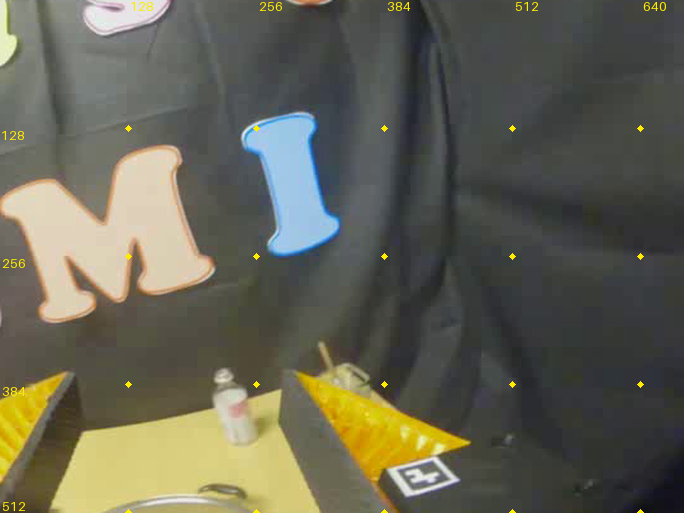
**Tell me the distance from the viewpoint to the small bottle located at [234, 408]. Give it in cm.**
Roughly 66.2 cm

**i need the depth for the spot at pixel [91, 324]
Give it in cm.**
Roughly 67.3 cm

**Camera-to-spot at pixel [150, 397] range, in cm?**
Roughly 76.7 cm

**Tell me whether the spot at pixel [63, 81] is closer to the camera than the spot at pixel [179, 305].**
Yes

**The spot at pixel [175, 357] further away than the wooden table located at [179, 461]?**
Yes

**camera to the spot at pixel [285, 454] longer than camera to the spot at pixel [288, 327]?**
No

